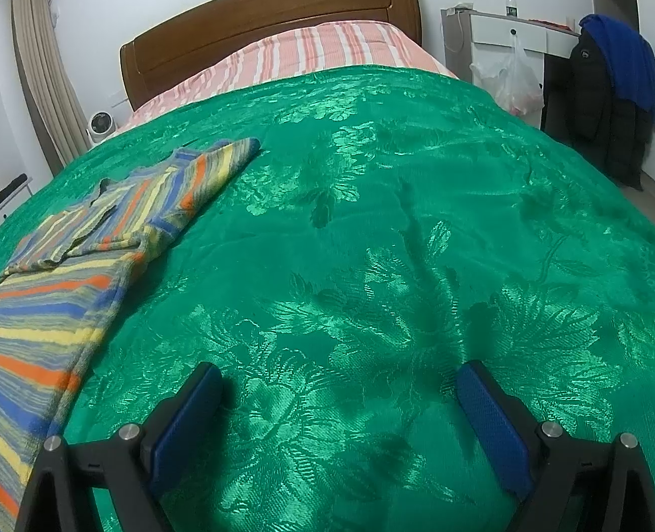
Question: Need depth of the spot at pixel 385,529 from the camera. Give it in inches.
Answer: 2.7in

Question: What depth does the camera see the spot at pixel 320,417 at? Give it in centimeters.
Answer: 10.1cm

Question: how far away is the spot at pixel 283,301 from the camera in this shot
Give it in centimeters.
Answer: 14.1cm

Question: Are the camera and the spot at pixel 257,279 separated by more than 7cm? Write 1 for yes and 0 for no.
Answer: 1

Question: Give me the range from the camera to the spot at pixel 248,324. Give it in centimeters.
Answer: 13.4cm

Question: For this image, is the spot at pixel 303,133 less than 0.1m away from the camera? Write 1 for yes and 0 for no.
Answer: 0

